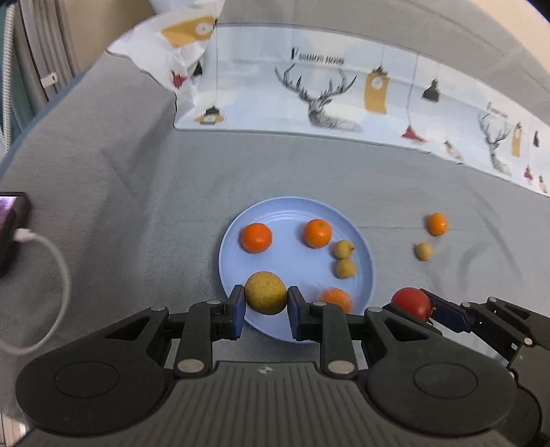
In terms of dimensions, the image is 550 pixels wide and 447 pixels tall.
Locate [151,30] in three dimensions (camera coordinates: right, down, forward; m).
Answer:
(-0.216, -0.367, 0.326)

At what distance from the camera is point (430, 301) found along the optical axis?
0.523 feet

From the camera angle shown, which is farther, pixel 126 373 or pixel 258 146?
pixel 258 146

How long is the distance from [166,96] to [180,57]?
0.13m

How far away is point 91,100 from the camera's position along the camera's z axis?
0.24 metres

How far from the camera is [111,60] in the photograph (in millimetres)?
277

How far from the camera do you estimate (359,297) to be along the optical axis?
298 millimetres

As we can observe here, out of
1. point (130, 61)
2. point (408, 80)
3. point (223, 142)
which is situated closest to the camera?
point (130, 61)

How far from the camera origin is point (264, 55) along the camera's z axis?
470 millimetres

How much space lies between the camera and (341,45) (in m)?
0.45

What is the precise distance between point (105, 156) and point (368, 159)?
44.5cm

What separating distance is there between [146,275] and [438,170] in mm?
603

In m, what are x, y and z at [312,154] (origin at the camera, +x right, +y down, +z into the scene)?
(0.082, -0.138, 0.450)

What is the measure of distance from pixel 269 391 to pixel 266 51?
59.6 centimetres

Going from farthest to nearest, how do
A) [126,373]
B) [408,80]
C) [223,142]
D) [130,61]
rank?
[408,80], [223,142], [130,61], [126,373]

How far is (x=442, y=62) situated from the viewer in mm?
433

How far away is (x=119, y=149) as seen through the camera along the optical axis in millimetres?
255

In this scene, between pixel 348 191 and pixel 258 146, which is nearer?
pixel 348 191

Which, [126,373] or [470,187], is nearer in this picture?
[126,373]

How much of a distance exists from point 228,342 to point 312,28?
1.976 feet

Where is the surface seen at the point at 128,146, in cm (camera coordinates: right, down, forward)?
(-17.2, -10.3, 27.0)

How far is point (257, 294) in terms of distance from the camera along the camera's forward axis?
0.13 m

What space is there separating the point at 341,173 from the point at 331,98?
236 mm
